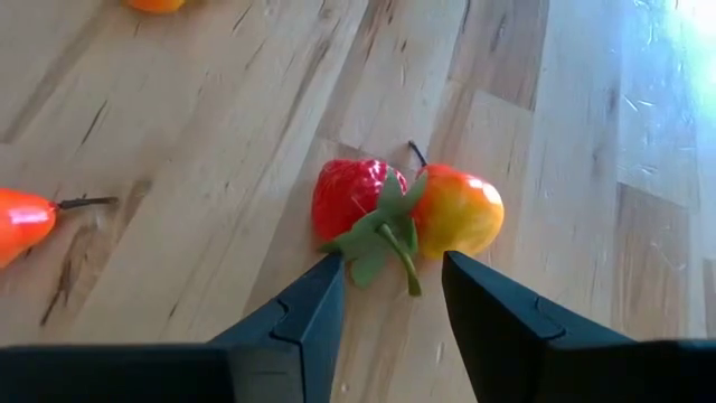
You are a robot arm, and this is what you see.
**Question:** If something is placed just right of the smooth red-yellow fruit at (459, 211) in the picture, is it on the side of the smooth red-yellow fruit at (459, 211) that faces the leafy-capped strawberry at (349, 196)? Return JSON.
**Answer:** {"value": "no"}

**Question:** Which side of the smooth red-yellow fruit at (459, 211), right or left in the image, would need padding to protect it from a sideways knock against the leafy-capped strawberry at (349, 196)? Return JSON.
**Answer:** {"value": "left"}

